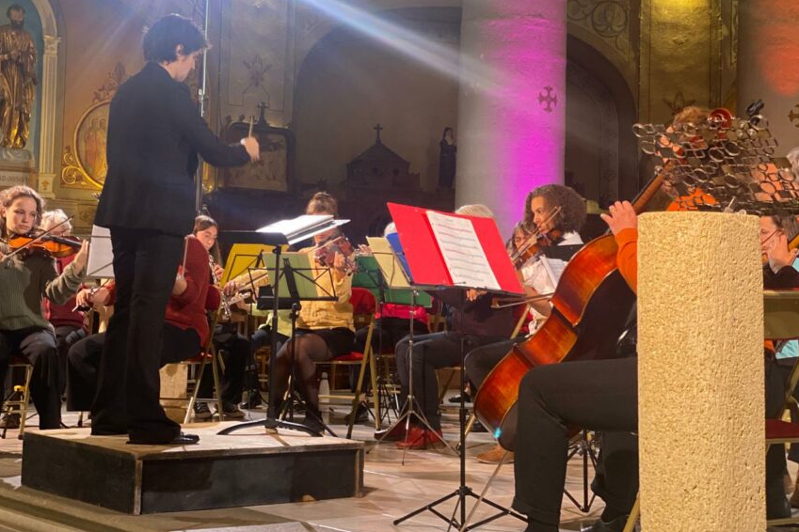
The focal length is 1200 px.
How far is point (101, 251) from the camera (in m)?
5.707
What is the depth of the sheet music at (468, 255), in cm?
392.8
